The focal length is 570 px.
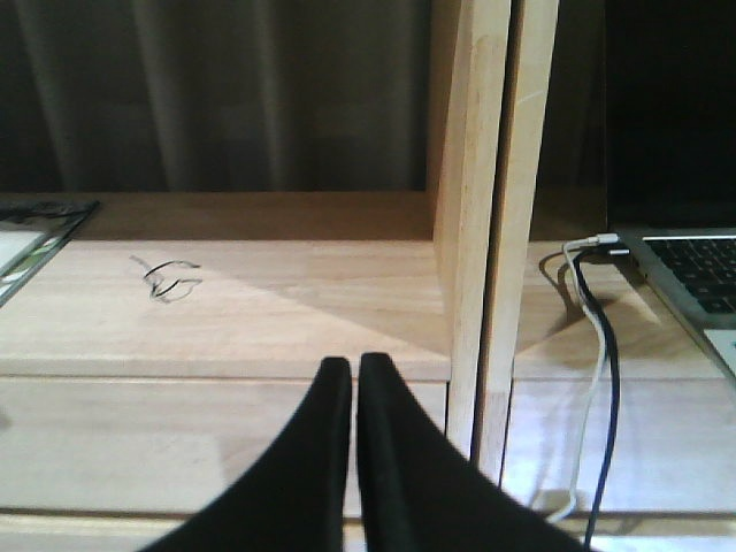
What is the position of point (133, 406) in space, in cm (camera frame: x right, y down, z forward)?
(-15.5, 10.8, 39.9)

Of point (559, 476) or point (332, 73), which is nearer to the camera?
point (559, 476)

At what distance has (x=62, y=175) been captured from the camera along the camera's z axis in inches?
28.42

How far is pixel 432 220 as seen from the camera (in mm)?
523

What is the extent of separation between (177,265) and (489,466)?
0.300 m

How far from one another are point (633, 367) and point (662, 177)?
0.232 m

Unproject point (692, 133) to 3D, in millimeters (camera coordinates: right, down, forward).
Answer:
(303, -106, 516)

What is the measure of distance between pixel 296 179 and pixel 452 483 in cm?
66.0

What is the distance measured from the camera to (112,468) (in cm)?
42.9

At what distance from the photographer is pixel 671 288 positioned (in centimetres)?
44.6

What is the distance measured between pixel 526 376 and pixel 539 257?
168mm

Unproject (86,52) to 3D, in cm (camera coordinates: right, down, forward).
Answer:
(-30.9, -23.0, 65.7)

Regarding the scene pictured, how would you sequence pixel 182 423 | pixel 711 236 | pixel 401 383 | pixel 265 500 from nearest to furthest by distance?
pixel 265 500, pixel 401 383, pixel 182 423, pixel 711 236

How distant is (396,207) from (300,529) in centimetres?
53.7

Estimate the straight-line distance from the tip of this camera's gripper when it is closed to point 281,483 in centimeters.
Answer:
4.9

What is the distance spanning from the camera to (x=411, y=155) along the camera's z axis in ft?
2.200

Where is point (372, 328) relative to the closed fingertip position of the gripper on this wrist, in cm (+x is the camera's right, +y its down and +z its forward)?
(1.1, 2.3, 27.6)

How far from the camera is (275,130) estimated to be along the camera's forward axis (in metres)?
0.688

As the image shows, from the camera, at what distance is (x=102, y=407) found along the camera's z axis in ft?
1.316

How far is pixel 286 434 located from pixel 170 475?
39.6 centimetres

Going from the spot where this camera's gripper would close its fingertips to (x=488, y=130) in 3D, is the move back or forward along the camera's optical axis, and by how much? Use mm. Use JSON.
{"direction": "forward", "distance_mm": 180}

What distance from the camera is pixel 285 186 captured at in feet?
2.351

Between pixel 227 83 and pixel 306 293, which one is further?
pixel 227 83

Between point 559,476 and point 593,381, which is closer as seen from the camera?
point 593,381

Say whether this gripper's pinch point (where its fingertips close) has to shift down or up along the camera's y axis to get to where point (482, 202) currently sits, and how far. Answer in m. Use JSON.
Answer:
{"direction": "up", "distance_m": 0.057}

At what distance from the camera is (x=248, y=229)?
1.834 feet

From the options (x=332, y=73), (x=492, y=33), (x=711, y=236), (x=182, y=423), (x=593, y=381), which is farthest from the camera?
(x=332, y=73)
